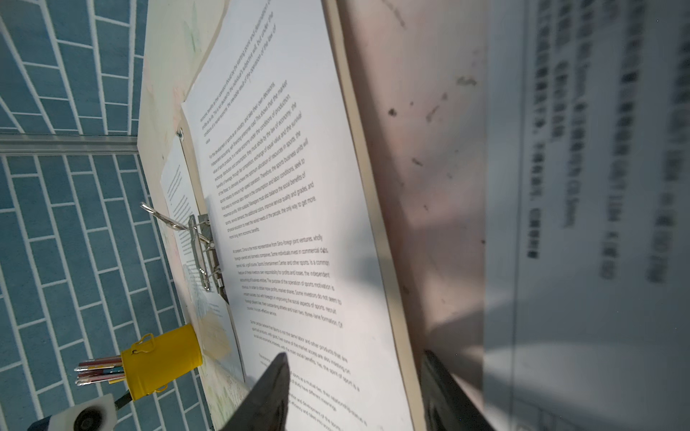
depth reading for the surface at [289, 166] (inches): 5
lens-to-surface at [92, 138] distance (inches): 22
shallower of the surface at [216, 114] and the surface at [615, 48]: surface at [615, 48]
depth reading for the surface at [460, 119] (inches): 3
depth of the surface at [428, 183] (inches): 3
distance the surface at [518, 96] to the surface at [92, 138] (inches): 33
